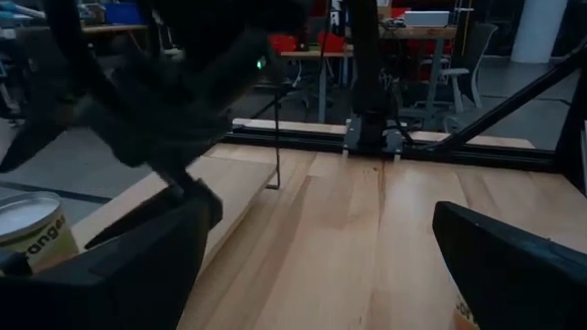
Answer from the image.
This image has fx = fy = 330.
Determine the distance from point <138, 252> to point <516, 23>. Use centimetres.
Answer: I get 564.3 centimetres.
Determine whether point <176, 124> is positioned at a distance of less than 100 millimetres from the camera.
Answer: nope
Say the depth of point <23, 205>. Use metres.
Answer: It's roughly 0.279 metres from the lens.
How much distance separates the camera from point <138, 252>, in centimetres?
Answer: 6.9 centimetres or so.
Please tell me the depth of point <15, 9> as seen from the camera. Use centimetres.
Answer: Its depth is about 337.6 centimetres.
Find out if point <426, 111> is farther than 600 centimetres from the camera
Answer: nope
